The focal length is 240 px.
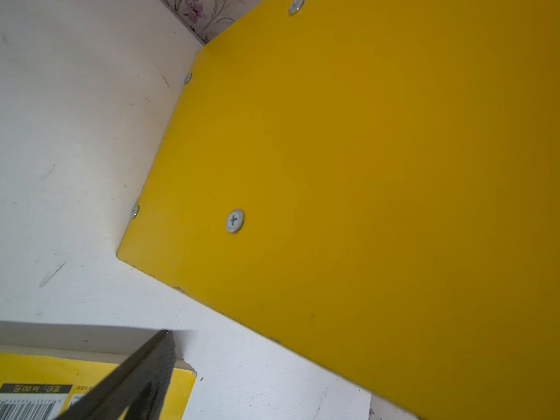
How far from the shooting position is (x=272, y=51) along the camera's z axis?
14.3cm

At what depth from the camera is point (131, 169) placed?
0.669 feet

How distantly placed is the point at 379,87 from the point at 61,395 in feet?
0.819

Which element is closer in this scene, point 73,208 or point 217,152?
point 217,152

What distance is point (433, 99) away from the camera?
0.070 metres

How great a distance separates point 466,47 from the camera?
6.8 centimetres

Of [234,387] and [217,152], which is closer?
[217,152]

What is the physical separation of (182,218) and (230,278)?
6.3cm

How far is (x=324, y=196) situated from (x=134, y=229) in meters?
0.167

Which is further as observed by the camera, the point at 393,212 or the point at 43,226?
the point at 43,226

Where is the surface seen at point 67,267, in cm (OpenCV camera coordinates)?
(-15.1, 3.9, 17.6)

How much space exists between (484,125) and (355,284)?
5.2 centimetres

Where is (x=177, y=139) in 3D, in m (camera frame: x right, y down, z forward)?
(-0.082, -0.054, 0.195)

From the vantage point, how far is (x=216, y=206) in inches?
5.00

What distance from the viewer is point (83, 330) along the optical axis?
18.4 centimetres

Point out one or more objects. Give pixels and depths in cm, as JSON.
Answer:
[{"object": "yellow book", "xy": [32, 382], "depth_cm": 15.4}]

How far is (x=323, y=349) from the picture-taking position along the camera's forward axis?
6.8 centimetres

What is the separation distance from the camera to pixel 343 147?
86 millimetres
